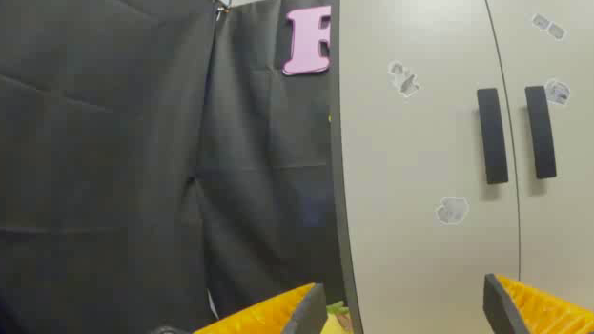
Question: How far does the spot at <521, 155> lie from the point of view of this shot in mm?
Answer: 357 mm

Question: Say which is more distant from the camera: the spot at <158, 184> or the spot at <194, 110>.
Answer: the spot at <194, 110>

Question: How far is the spot at <269, 44> from where the picture was taken in mm?
Answer: 1122 mm

Question: What is the distance between the camera and the spot at <273, 64> in mm?
Answer: 1108 mm

